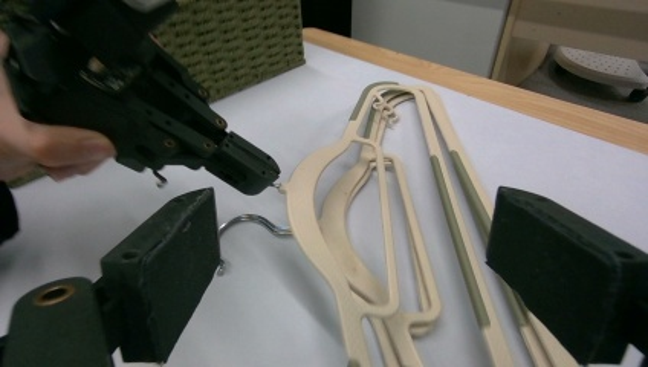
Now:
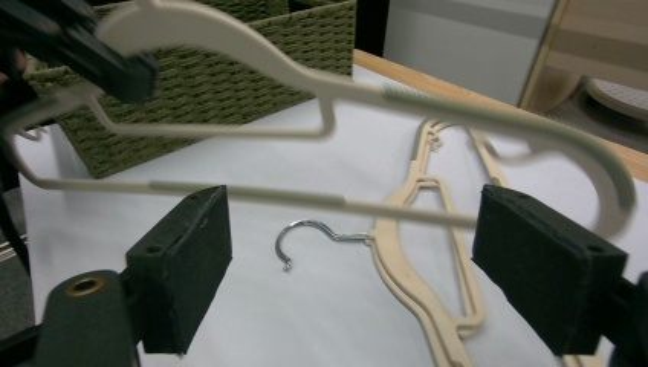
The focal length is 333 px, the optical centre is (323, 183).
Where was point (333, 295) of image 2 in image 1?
[272, 300]
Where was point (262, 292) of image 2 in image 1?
hidden
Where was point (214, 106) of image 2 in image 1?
hidden
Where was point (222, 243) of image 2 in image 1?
on the gripper
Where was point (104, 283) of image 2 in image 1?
on the gripper
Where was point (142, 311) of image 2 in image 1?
on the gripper
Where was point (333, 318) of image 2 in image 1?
[271, 327]
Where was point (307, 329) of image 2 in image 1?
[240, 343]
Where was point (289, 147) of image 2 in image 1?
hidden
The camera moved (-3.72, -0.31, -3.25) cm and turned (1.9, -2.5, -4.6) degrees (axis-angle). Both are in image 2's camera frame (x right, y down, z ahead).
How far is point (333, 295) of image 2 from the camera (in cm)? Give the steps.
Match in image 1: (272, 300)
Lens distortion: small
With the camera's turn undone = (272, 300) rotated by (-1.9, 2.5, 4.6) degrees = (277, 308)
Shift in x = 277 − 333 = -56 px
Pixels from centre = 277 − 323 = -46 px
Depth = (focal length × move right − pixels from centre × move ahead) / shift = (333 × (-3.72) − (-46) × (-3.25)) / (-56) = (-1238.76 − 149.5) / (-56) = -1388.26 / (-56) = 24.8 cm
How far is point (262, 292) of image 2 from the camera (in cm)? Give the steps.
Match in image 1: hidden, so can't triangulate
Estimated depth ≈ 25.0 cm
